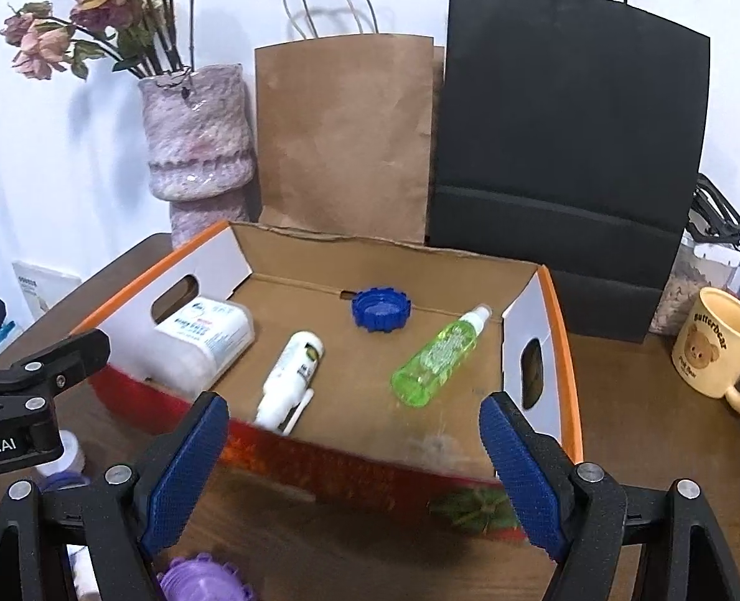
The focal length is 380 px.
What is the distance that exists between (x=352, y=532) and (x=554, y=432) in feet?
0.41

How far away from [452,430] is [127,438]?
23.6cm

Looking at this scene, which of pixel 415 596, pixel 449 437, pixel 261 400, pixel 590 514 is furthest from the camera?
pixel 261 400

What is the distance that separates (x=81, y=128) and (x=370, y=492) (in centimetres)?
72.6

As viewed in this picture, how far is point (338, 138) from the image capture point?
36.1 cm

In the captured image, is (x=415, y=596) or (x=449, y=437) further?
(x=449, y=437)

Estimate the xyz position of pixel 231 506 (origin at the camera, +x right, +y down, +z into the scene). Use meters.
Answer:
(-0.083, 0.126, 0.197)

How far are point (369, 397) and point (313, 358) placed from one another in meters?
0.05

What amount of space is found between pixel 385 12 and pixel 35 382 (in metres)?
0.44

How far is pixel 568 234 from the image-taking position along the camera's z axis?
1.015 ft

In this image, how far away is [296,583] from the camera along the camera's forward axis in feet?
0.53

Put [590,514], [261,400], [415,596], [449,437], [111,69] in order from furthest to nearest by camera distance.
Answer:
[111,69], [261,400], [449,437], [415,596], [590,514]

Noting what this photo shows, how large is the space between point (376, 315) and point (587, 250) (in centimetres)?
20.6

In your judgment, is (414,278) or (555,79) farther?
(414,278)

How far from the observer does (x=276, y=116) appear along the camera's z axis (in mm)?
379

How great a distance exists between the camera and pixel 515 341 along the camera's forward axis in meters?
0.30

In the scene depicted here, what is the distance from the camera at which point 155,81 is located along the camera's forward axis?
0.975 feet

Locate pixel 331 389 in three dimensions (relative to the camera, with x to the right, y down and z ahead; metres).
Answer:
(-0.029, 0.068, 0.285)

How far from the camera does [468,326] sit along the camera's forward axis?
1.005 feet

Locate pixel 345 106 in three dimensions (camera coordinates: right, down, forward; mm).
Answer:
(-23, -193, 345)

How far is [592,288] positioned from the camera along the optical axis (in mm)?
325

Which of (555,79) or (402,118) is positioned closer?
(555,79)

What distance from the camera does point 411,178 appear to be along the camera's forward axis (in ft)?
1.19
